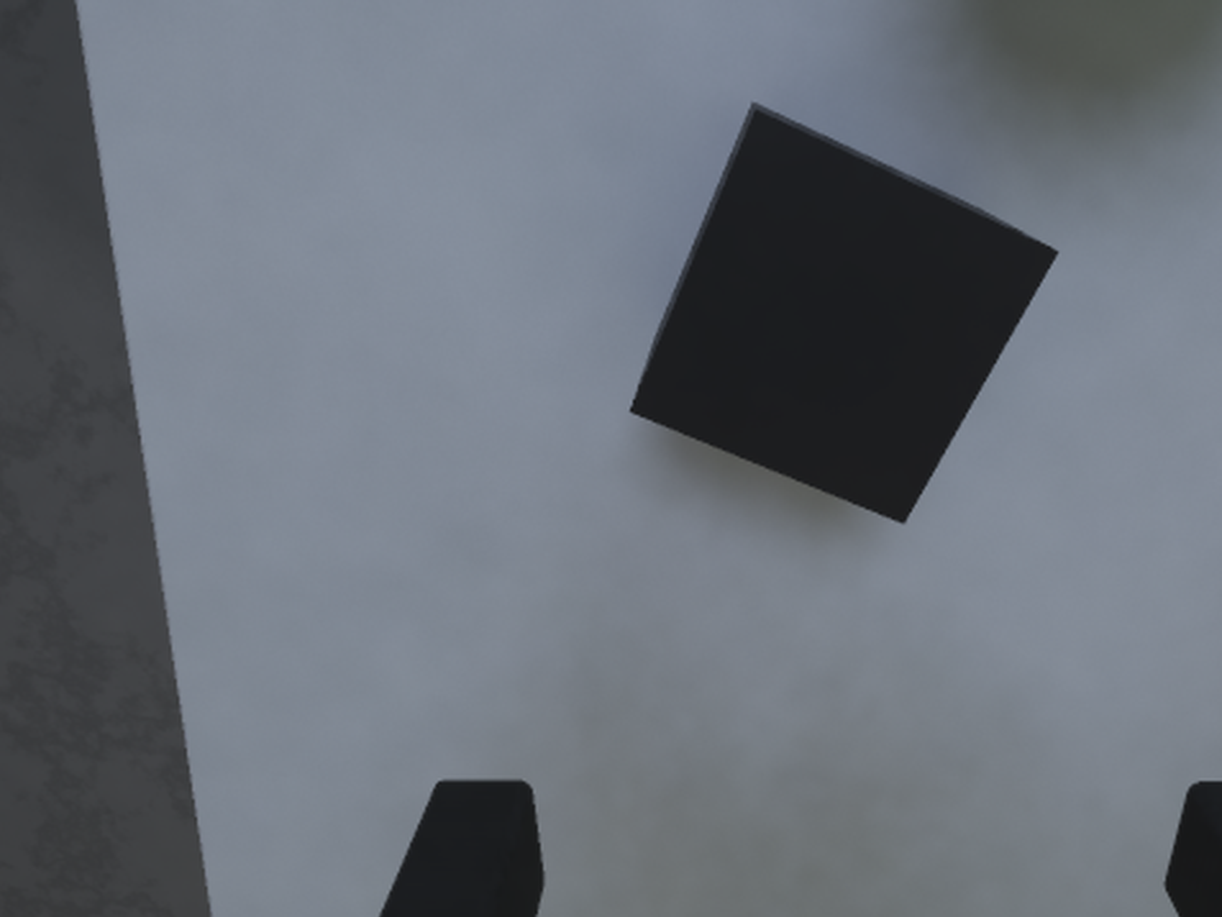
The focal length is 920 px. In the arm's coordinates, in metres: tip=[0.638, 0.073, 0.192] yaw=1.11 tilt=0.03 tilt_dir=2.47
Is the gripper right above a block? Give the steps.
Block: at (836, 316)
Going straight down, the gripper lands at: (791, 405)
Error right in the picture ~ 0.005 m
Error up in the picture ~ 0.034 m
Picture right, in the arm's axes = (cos(yaw), sin(yaw)) = (cos(1.11), sin(1.11)) = (0.445, 0.896)
Picture up, in the arm's axes = (-sin(yaw), cos(yaw)) = (-0.896, 0.445)
Move = error right * picture right + error up * picture up = 0.005 * (0.445, 0.896) + 0.034 * (-0.896, 0.445) = (-0.028, 0.020) m
New position = tip + move = (0.638, 0.073) + (-0.028, 0.020) = (0.610, 0.093) m
Distance to move = sqrt((-0.028)**2 + 0.020**2) = 0.034 m
Lined up (within 0.02 m)? 0.034 >= 0.02, so no
